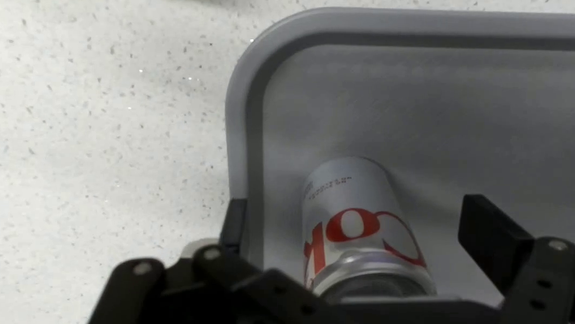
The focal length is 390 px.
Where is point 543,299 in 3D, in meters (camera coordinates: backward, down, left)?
(-0.085, 0.029, -0.055)

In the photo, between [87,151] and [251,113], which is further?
[87,151]

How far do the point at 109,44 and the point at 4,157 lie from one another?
0.361 feet

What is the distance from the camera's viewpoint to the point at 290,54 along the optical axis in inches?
8.43

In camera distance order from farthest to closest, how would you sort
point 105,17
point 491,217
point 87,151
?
1. point 87,151
2. point 105,17
3. point 491,217

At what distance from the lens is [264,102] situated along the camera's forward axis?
22.9 centimetres

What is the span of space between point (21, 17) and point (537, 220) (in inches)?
13.29

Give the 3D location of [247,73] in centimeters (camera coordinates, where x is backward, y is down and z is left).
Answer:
(-20.7, -4.6, 2.1)

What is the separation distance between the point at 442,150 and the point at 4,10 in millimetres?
260

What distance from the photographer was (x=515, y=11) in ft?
0.69

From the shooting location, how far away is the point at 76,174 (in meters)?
0.26

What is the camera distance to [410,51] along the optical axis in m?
0.22

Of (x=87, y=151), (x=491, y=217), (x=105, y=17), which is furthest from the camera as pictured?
(x=87, y=151)

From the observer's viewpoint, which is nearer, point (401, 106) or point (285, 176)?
point (401, 106)

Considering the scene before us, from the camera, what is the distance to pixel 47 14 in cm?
21.1

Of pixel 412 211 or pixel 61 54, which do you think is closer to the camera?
pixel 61 54

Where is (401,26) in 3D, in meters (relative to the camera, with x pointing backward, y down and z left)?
(-0.199, -0.068, -0.057)

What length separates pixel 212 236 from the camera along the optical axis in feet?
0.92

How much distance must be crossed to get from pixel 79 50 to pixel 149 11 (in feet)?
0.16

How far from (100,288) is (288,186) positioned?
6.91 inches

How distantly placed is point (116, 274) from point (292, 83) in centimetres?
15.1

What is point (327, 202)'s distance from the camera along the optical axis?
20.4 cm

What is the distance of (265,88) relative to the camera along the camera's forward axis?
22.4 cm
